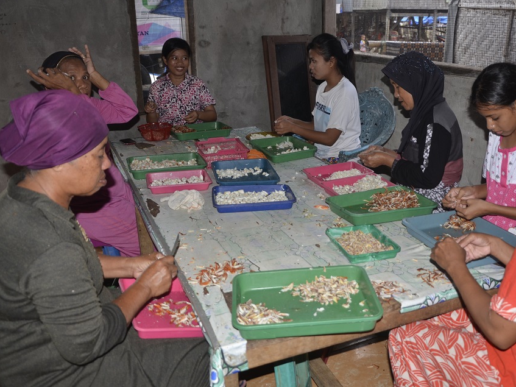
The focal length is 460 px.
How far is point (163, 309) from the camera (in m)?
1.944
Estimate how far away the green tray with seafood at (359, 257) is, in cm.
227.5
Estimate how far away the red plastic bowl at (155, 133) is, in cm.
452.3
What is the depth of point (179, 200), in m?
2.857
